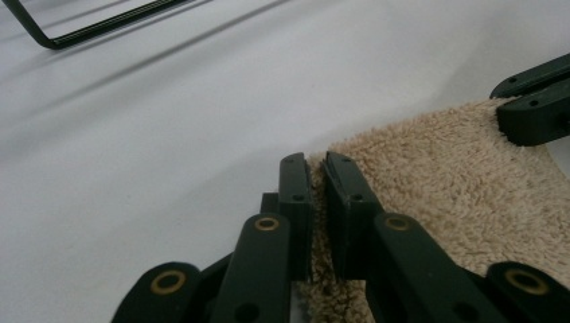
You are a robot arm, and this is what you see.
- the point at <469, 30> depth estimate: 182 millimeters
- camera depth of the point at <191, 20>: 143 millimeters
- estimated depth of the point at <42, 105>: 112 millimeters
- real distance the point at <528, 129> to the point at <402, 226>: 82 millimeters
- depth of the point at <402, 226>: 65 millimeters
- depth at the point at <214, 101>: 127 millimeters
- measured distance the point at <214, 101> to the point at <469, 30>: 167 millimeters
